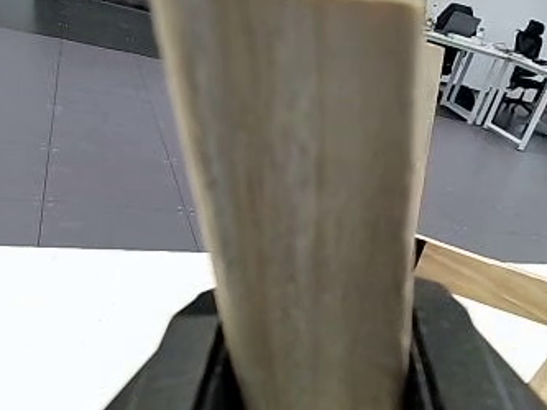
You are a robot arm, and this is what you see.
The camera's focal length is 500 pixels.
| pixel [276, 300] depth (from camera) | 6 centimetres |
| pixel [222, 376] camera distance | 6 centimetres |
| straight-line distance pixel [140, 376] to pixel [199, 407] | 1 centimetre |
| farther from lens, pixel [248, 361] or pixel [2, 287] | pixel [2, 287] |
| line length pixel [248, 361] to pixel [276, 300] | 1 centimetre |
